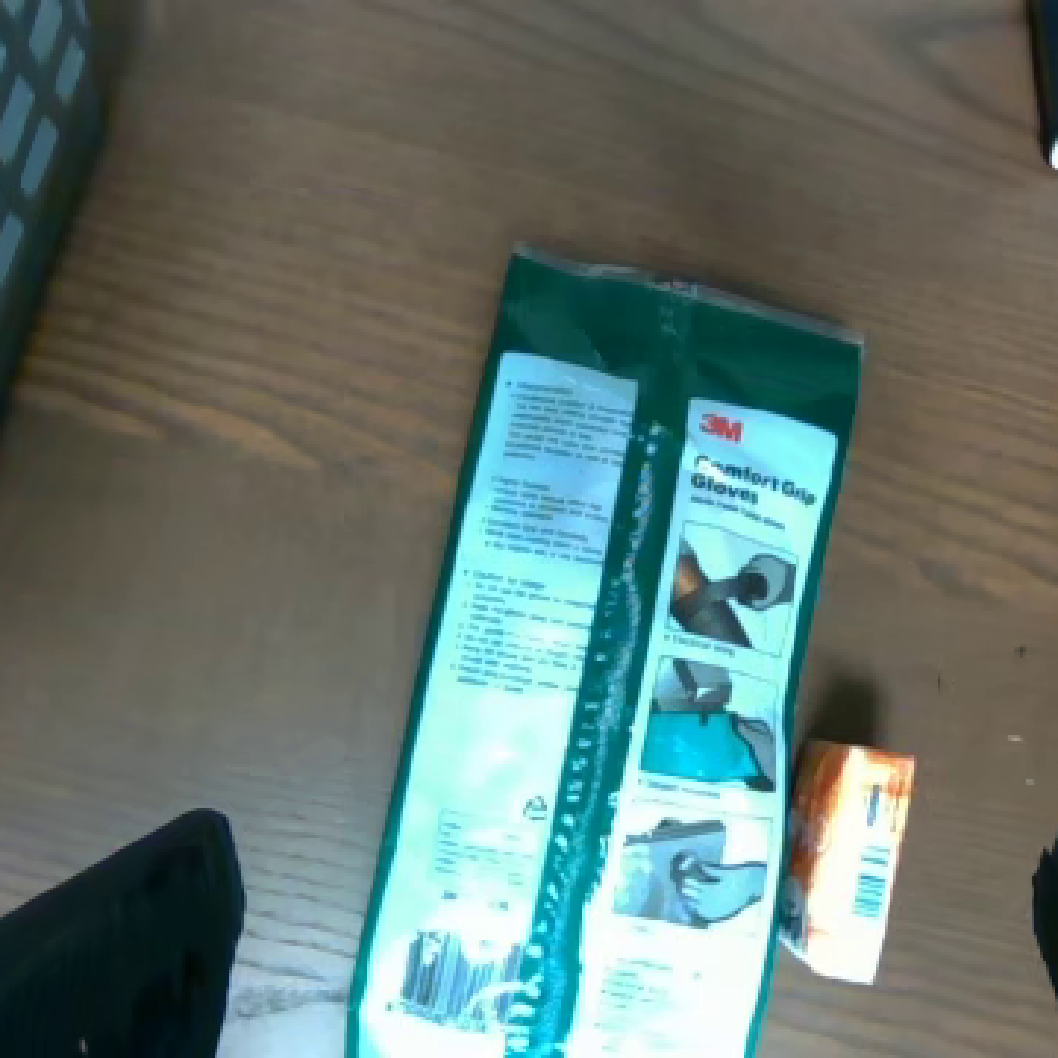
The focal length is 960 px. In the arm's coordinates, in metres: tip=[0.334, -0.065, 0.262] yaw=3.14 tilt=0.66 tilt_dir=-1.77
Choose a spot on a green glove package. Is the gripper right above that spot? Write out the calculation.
Green glove package: at (571, 921)
Where the gripper would land: (523, 758)
Error right in the image ~ 0.017 m
Error up in the image ~ -0.052 m
Image right, in the arm's axes = (cos(yaw), sin(yaw)) = (cos(3.14), sin(3.14)) = (-1.000, 0.002)
Image up, in the arm's axes = (-sin(yaw), cos(yaw)) = (-0.002, -1.000)
Move = error right * image right + error up * image up = 0.017 * (-1.000, 0.002) + (-0.052) * (-0.002, -1.000) = (-0.017, 0.052) m
Goal = tip + move = (0.334, -0.065) + (-0.017, 0.052) = (0.317, -0.013) m
Distance to move = sqrt((-0.017)**2 + 0.052**2) = 0.055 m
Lined up (within 0.02 m)? 0.055 >= 0.02, so no
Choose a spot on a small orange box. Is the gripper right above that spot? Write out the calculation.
Small orange box: at (850, 806)
Where the gripper would land: (523, 758)
Error right in the image ~ 0.109 m
Error up in the image ~ -0.015 m
Image right, in the arm's axes = (cos(yaw), sin(yaw)) = (cos(3.14), sin(3.14)) = (-1.000, 0.002)
Image up, in the arm's axes = (-sin(yaw), cos(yaw)) = (-0.002, -1.000)
Move = error right * image right + error up * image up = 0.109 * (-1.000, 0.002) + (-0.015) * (-0.002, -1.000) = (-0.109, 0.015) m
Goal = tip + move = (0.334, -0.065) + (-0.109, 0.015) = (0.225, -0.050) m
Distance to move = sqrt((-0.109)**2 + 0.015**2) = 0.110 m
Lined up (within 0.02 m)? 0.110 >= 0.02, so no
